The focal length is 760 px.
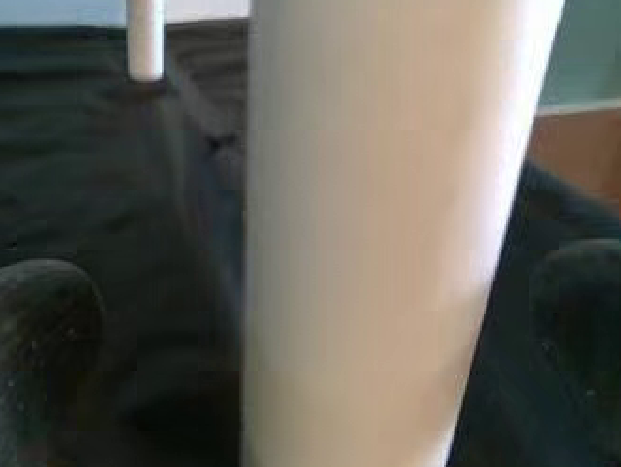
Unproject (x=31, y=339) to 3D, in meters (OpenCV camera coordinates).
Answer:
(-0.028, 0.011, 0.075)

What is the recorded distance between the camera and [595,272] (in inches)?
3.48

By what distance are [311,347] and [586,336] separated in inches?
1.23

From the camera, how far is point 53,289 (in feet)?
0.277

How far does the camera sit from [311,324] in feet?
0.280

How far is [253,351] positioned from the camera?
0.309 ft

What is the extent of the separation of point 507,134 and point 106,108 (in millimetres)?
352

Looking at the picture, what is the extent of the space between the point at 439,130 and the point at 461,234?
0.012 meters

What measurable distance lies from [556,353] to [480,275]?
1.8cm

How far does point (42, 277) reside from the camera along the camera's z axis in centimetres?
8.6

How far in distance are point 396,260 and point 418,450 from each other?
0.030m

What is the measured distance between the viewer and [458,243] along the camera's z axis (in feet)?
0.263

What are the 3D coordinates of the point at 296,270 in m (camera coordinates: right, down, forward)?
(-0.002, 0.004, 0.083)

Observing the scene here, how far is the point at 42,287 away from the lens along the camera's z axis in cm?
8.3

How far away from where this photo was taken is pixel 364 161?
0.075 meters

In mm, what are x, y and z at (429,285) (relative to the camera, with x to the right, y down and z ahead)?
(13, 5, 82)

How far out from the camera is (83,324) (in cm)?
9.2

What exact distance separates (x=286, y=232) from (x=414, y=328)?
0.058ft
